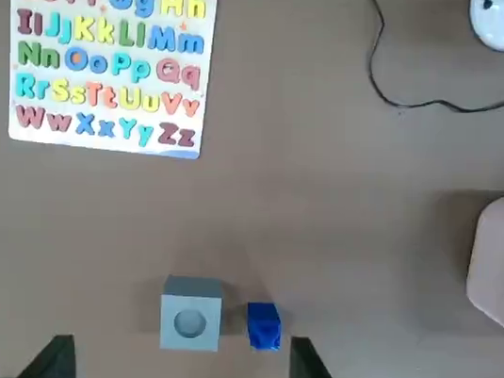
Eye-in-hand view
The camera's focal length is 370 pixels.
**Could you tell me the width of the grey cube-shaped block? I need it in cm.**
9.0 cm wide.

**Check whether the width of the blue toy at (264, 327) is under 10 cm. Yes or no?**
Yes

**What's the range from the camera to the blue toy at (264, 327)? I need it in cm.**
Close to 56.4 cm.

